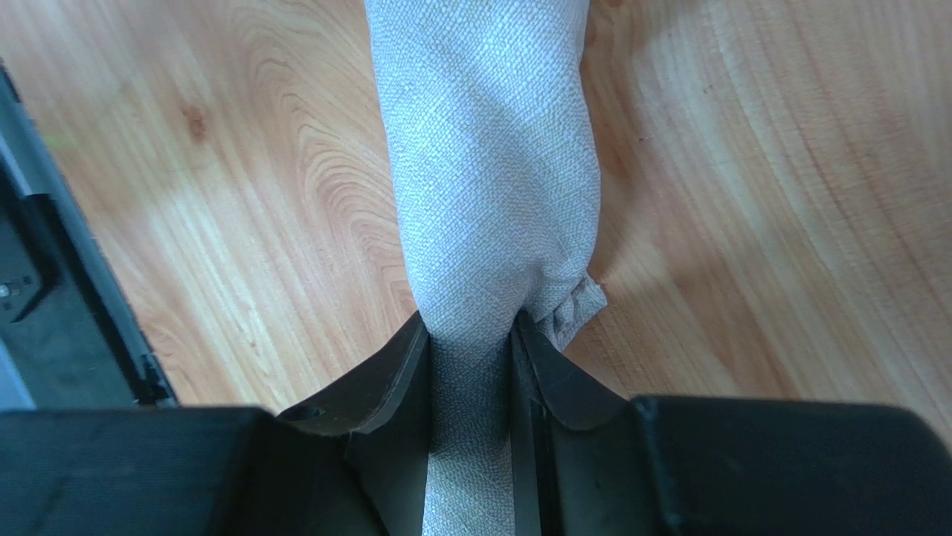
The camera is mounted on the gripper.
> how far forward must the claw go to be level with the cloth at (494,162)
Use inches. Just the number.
0.2
